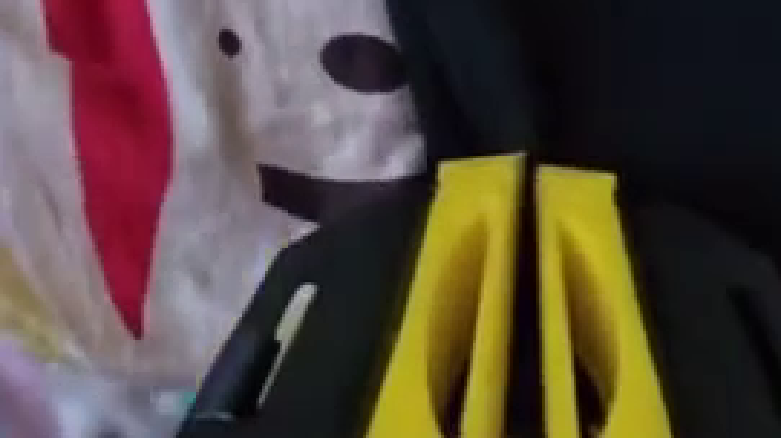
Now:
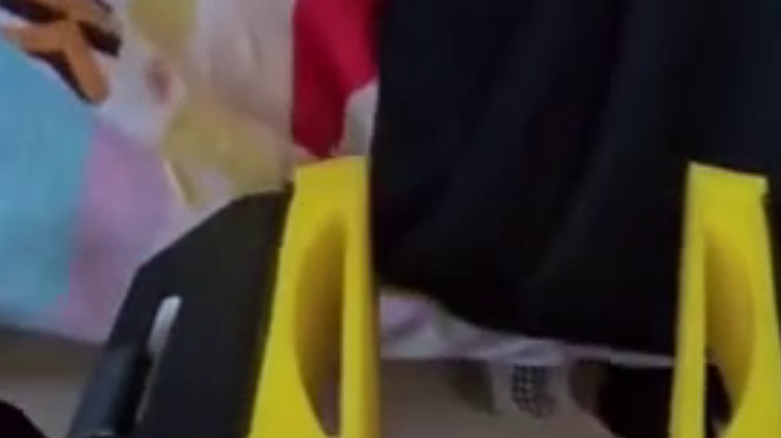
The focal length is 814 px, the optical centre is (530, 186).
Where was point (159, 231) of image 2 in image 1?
[43, 367]
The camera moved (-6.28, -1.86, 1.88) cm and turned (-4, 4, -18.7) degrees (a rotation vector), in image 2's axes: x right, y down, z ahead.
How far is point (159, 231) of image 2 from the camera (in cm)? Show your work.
Same point in image 1: (43, 367)
Lens distortion: too large to triangulate
Depth ≈ 14.4 cm
